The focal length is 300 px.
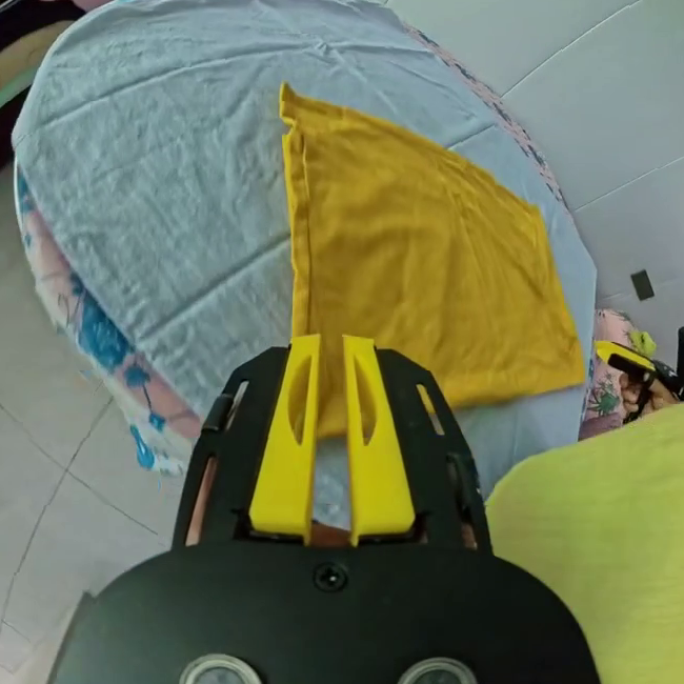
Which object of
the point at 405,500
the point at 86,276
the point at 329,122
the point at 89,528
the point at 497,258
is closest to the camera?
the point at 405,500

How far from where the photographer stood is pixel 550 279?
0.542 meters

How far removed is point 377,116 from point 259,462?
519mm

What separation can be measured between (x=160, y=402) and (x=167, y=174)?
21.3 cm

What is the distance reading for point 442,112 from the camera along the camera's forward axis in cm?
52.1

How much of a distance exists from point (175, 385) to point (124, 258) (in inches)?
4.51

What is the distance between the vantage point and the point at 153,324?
20.0cm

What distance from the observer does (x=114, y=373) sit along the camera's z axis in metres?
0.184

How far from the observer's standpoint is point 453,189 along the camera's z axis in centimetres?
42.8

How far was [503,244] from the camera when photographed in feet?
1.536

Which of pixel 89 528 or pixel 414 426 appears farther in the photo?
pixel 89 528

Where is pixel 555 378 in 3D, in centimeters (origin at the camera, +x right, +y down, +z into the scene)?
(38.9, 6.4, 46.1)

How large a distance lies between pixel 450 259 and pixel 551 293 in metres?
0.324

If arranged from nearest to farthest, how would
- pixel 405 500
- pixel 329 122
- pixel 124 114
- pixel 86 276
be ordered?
pixel 405 500 < pixel 86 276 < pixel 124 114 < pixel 329 122

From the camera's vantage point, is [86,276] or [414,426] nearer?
[414,426]

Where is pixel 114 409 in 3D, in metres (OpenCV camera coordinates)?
(-0.798, 0.237, 0.839)

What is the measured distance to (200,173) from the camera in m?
0.245

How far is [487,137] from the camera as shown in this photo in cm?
60.9

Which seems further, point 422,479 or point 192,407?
point 192,407

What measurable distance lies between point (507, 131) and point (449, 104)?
1.150 ft

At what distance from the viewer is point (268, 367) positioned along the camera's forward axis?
0.330 feet

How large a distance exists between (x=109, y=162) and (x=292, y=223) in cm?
19.7

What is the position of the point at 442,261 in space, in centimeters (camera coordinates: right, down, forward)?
(13.1, -10.4, 36.7)
